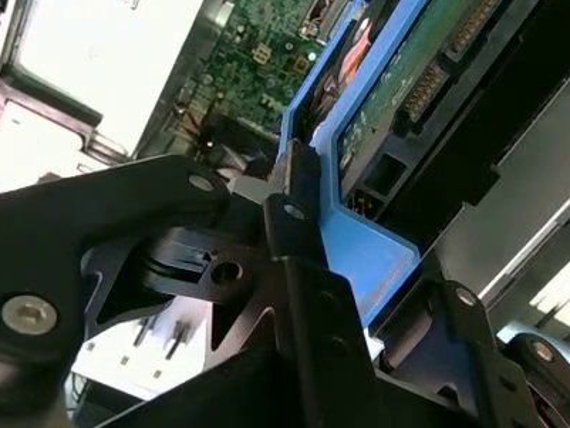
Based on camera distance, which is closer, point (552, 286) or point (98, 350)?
point (552, 286)

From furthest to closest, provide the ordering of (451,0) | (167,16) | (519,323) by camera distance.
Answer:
(519,323), (167,16), (451,0)

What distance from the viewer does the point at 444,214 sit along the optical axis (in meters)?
0.139

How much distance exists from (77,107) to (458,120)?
0.248 metres

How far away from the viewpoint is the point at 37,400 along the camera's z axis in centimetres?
6.9

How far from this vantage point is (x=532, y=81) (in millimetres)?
123

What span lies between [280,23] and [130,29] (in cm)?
15.8

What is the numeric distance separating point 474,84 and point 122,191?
0.080 metres

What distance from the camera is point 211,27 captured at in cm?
43.6

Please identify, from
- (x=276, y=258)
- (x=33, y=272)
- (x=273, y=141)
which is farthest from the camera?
(x=273, y=141)

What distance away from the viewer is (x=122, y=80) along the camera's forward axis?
31.2 centimetres

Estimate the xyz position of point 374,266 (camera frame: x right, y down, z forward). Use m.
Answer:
(0.021, 0.013, 0.134)

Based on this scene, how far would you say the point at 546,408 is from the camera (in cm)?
10.8

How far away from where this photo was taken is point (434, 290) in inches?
5.07

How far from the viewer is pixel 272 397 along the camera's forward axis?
3.09 inches

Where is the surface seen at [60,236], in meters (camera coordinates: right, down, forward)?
(-0.033, 0.003, 0.083)

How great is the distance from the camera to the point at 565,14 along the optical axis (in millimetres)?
116

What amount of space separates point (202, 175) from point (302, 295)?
0.038m

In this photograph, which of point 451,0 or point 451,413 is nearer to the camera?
point 451,413

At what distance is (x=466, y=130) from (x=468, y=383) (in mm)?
61

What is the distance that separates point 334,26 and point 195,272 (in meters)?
0.353

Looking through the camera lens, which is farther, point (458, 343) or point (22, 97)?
point (22, 97)

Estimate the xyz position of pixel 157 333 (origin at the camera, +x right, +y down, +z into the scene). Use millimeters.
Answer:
(-135, 126, 595)
